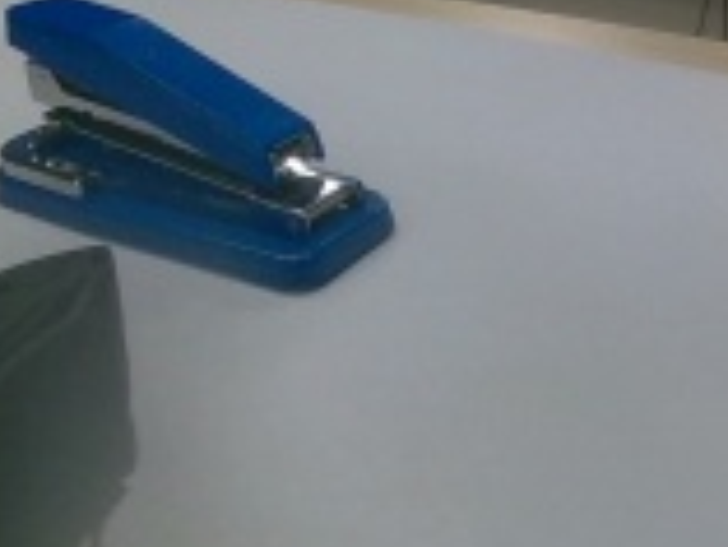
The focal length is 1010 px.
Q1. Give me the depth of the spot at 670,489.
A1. Roughly 21.2 centimeters

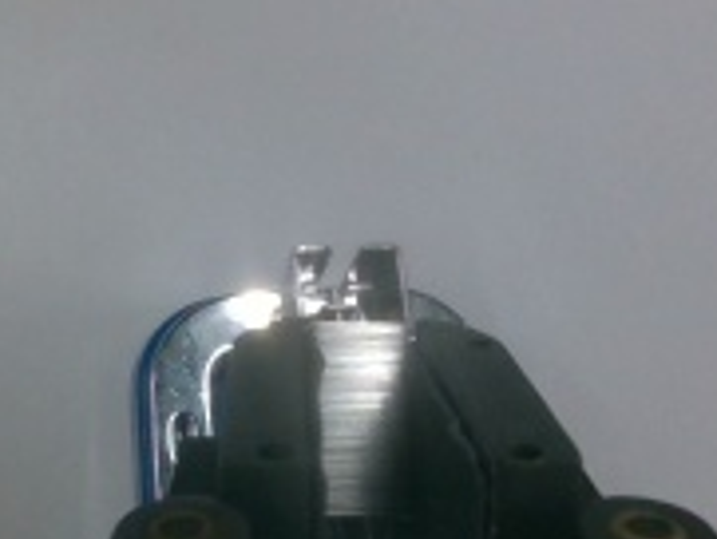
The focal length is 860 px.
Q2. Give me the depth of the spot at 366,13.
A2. Roughly 18.5 centimeters

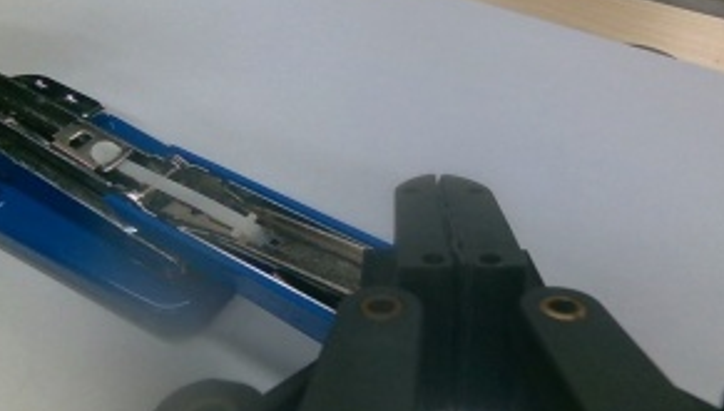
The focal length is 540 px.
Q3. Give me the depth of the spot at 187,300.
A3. Roughly 14.9 centimeters

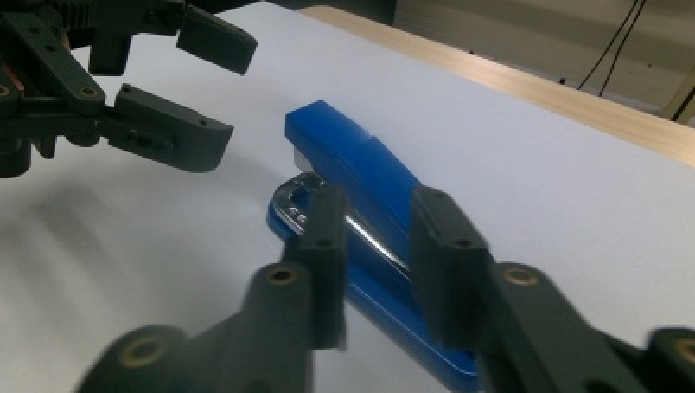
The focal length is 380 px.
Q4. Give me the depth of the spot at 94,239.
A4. Roughly 19.7 centimeters

